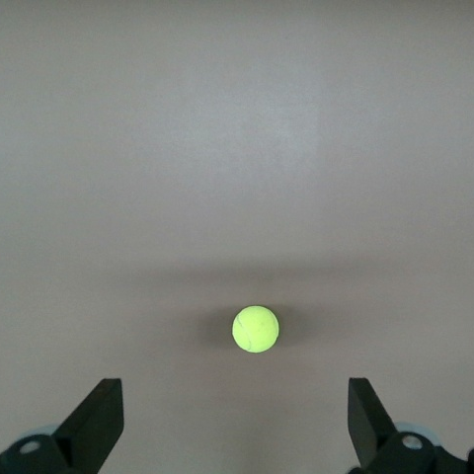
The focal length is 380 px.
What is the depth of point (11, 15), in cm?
49.1
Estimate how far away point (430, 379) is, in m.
0.571
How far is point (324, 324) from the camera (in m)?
0.558
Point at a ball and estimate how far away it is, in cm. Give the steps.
Pixel: (256, 328)
Edges: (232, 329), (278, 329)
Size in the image = 278 - 232 = 46 px
Real size: about 6.3 cm
Distance = focal length * real size / size in the image = 380 * 6.3 / 46 = 52.0 cm
